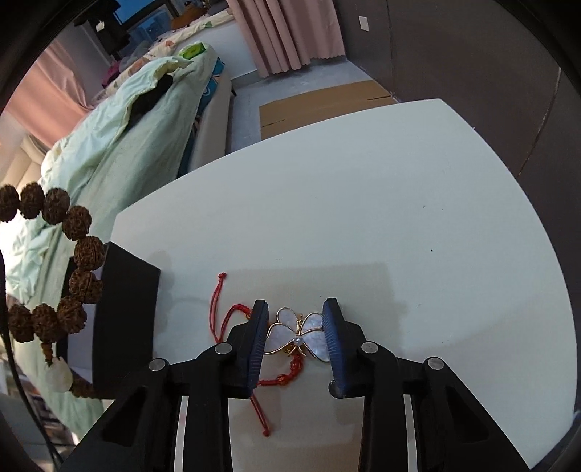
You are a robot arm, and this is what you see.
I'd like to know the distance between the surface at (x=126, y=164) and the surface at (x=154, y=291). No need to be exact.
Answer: 34 centimeters
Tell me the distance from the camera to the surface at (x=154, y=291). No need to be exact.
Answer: 16 centimeters
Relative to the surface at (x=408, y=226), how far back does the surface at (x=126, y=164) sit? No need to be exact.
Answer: 20 centimeters
